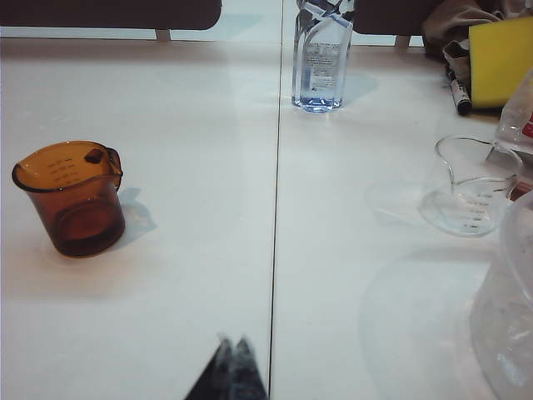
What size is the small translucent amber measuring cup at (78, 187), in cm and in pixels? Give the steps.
Real span ≈ 8.0 cm
Opposite edges: (51, 145), (114, 244)
Apparent span = sqrt((114 - 51)^2 + (244 - 145)^2) = 117 px
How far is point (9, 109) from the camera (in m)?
0.442
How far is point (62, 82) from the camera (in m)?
0.503
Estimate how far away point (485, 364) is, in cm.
20.4
